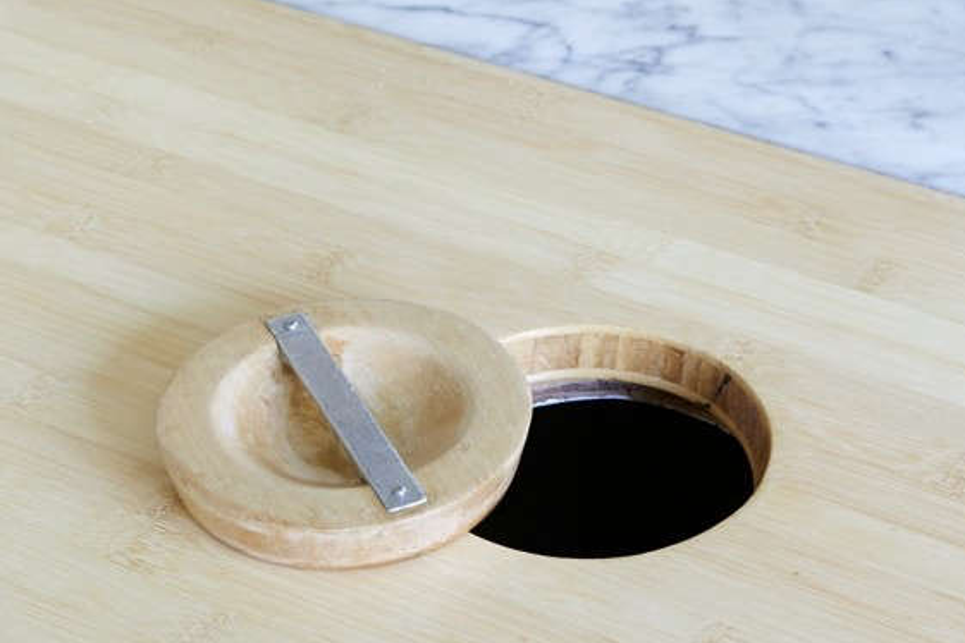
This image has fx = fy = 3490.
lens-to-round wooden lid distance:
1.23 meters.
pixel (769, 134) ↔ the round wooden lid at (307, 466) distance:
0.27 meters.
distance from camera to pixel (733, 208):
1.37 meters.
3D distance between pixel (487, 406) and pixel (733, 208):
0.17 meters.
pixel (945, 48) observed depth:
1.48 meters.
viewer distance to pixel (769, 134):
1.42 meters.
